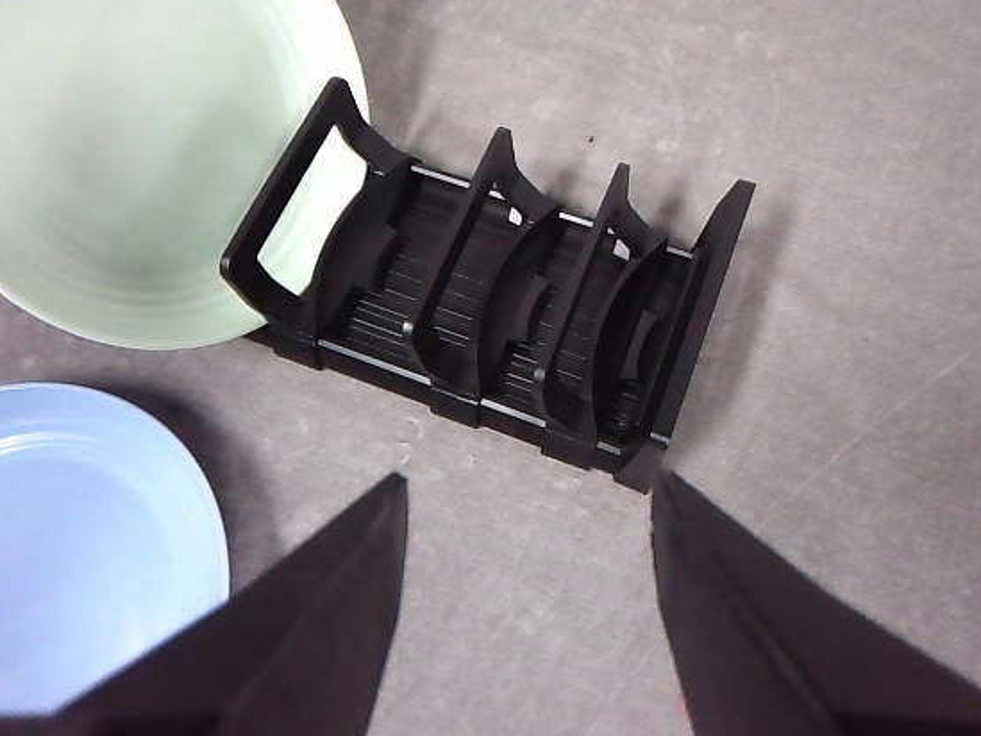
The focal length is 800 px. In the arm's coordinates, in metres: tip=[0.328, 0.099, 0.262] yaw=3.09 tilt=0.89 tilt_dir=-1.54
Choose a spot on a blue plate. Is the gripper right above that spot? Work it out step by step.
Blue plate: pixel (65, 549)
Where the gripper would land: (572, 663)
Offset right in the picture ≈ -0.217 m
Offset up in the picture ≈ 0.043 m
Picture right, in the arm's axes = (cos(yaw), sin(yaw)) = (cos(3.09), sin(3.09)) = (-0.999, 0.052)
Picture up, in the arm's axes = (-sin(yaw), cos(yaw)) = (-0.052, -0.999)
Move = offset right × picture right + offset up × picture up = -0.217 × (-0.999, 0.052) + 0.043 × (-0.052, -0.999) = (0.215, -0.054) m
New position = tip + move = (0.328, 0.099) + (0.215, -0.054) = (0.543, 0.045) m
Length of the move = √(0.215² + (-0.054)²) = 0.222 m
Lined up (within 0.02 m)? 0.222 ≥ 0.02, so no
